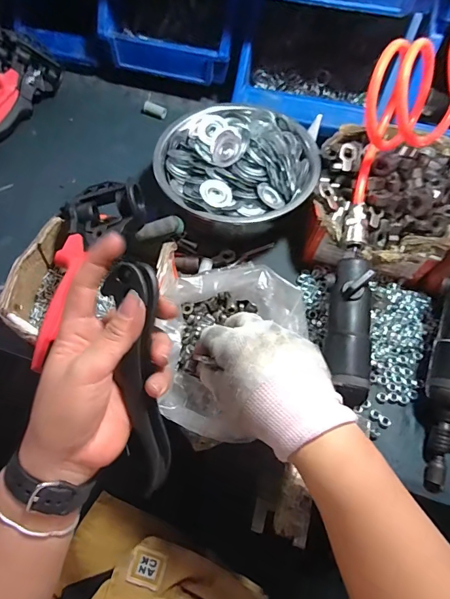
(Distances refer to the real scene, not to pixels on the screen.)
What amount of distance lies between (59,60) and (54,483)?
2.070ft

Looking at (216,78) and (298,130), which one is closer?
(298,130)

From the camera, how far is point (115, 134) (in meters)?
0.589

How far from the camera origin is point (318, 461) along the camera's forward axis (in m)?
0.252

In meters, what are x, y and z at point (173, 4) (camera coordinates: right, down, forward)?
(-0.084, -0.434, 0.597)

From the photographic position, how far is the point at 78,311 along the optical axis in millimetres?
252

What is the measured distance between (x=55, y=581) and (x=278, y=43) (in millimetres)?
682

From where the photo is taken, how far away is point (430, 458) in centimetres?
38.4

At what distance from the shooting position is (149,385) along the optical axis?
0.249 meters

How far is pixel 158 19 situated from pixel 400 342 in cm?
57.2

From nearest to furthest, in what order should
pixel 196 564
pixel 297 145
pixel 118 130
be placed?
pixel 196 564, pixel 297 145, pixel 118 130

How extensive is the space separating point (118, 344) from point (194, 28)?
22.29 inches

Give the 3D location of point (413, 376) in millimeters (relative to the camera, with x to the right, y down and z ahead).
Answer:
(187, 82, 427)

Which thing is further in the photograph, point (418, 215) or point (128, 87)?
point (128, 87)

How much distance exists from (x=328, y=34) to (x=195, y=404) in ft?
1.773

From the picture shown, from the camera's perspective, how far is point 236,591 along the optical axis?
372mm

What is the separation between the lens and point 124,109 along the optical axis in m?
0.611

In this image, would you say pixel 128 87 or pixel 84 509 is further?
pixel 128 87

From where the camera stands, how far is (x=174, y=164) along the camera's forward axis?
466 mm

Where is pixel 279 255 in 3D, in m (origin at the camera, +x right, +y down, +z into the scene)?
(0.061, -0.051, 0.494)

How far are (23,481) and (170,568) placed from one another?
234 millimetres

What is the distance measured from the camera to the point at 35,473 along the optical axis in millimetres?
224

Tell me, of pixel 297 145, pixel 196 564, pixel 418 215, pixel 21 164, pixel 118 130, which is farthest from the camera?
pixel 118 130
